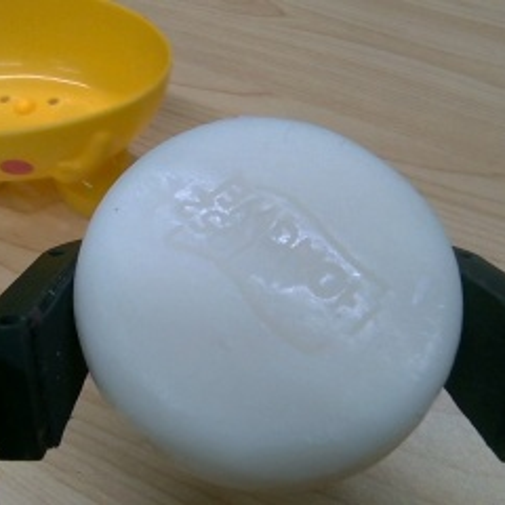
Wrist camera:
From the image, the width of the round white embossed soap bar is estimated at 2.4 in.
